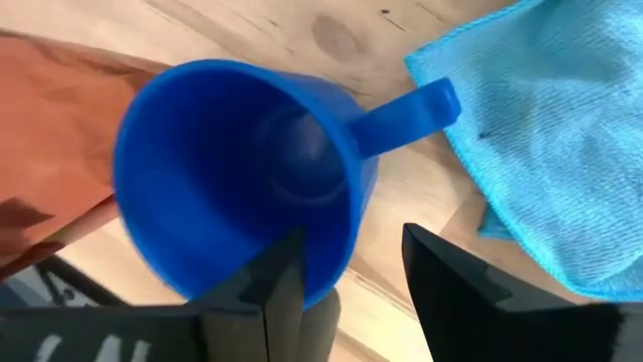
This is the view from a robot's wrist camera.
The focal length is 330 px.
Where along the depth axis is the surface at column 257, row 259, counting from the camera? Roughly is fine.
8 centimetres

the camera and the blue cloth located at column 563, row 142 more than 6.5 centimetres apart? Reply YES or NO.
YES

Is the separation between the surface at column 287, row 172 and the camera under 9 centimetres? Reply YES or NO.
NO

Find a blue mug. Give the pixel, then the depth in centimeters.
column 236, row 175, 17 centimetres

